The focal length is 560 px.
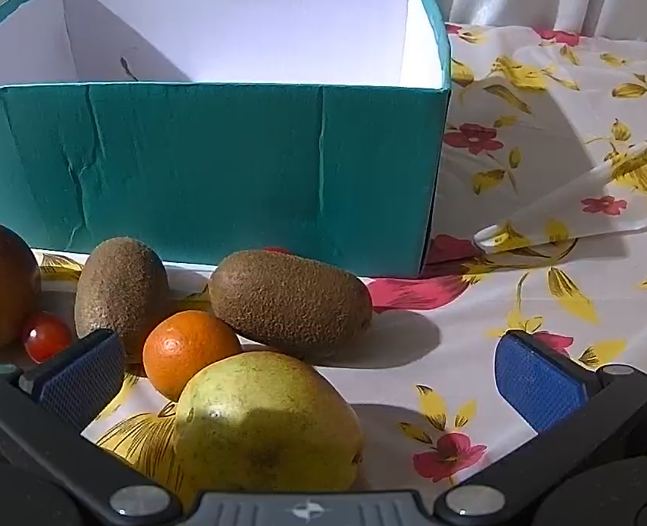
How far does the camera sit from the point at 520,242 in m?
0.319

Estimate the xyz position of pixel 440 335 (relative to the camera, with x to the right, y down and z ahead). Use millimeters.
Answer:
(57, 36, 275)

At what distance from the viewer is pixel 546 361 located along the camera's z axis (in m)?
0.111

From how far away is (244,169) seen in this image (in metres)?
0.257

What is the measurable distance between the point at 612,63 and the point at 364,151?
0.421 meters

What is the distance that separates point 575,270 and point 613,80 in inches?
11.34

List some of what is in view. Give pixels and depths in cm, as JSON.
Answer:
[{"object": "pear", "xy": [265, 429], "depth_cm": 17.8}]

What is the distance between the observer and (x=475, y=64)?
0.490 metres

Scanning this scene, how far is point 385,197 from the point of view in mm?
264

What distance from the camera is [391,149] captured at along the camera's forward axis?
0.803ft

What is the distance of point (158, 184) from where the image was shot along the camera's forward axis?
26.5cm

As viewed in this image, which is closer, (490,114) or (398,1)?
(398,1)

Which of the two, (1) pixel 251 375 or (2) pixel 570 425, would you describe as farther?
(1) pixel 251 375

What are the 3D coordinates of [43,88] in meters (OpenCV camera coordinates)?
(-0.128, -0.077, 0.228)

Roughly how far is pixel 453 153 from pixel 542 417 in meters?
0.299

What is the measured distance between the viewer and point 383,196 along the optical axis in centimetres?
26.4

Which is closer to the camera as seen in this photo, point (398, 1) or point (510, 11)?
point (398, 1)

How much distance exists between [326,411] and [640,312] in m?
0.199
